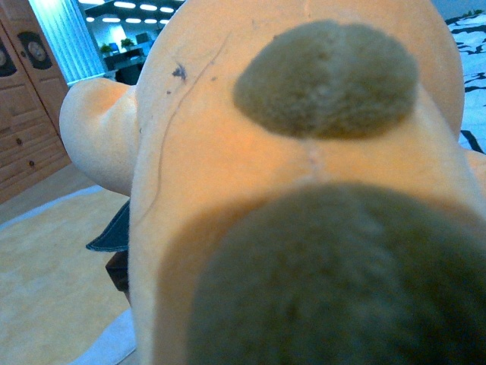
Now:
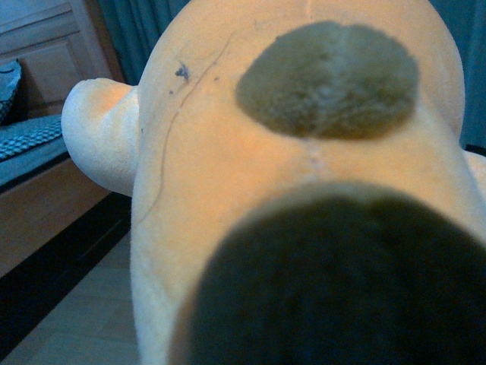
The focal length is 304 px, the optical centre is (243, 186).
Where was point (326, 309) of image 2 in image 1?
moved
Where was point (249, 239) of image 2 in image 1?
moved
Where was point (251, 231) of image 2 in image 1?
moved
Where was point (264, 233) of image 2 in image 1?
moved
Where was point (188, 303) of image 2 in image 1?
moved
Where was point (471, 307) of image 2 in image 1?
on the gripper
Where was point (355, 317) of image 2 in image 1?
moved
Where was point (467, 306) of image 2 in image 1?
on the gripper
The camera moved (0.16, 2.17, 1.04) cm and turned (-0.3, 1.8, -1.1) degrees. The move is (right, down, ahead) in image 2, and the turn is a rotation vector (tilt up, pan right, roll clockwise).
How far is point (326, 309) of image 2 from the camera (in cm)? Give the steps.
Match in image 1: it moved, so can't triangulate
Estimated depth ≈ 5.5 cm
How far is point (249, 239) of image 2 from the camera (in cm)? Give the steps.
Match in image 1: it moved, so can't triangulate
Estimated depth ≈ 5.8 cm
